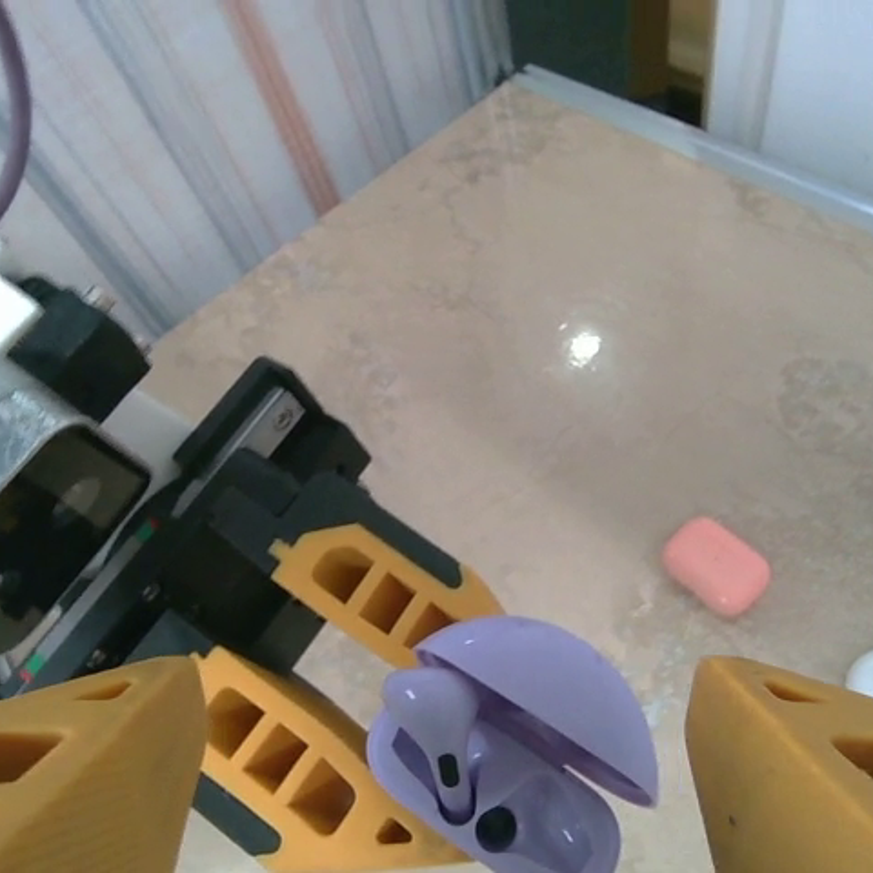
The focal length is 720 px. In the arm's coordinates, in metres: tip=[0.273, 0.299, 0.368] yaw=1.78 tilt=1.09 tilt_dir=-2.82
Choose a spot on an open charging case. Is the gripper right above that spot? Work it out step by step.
Open charging case: at (546, 702)
Spot straight below the gripper: (493, 753)
Gap right in the picture ≈ 0.011 m
Gap up in the picture ≈ 0.005 m
Picture right, in the arm's axes = (cos(yaw), sin(yaw)) = (cos(1.78), sin(1.78)) = (-0.208, 0.978)
Picture up, in the arm's axes = (-sin(yaw), cos(yaw)) = (-0.978, -0.208)
Move = gap right × picture right + gap up × picture up = 0.011 × (-0.208, 0.978) + 0.005 × (-0.978, -0.208) = (-0.007, 0.010) m
New position = tip + move = (0.273, 0.299) + (-0.007, 0.010) = (0.266, 0.309) m
Distance to move = √((-0.007)² + 0.010²) = 0.012 m
Lined up (within 0.02 m)? 0.012 < 0.02, so yes
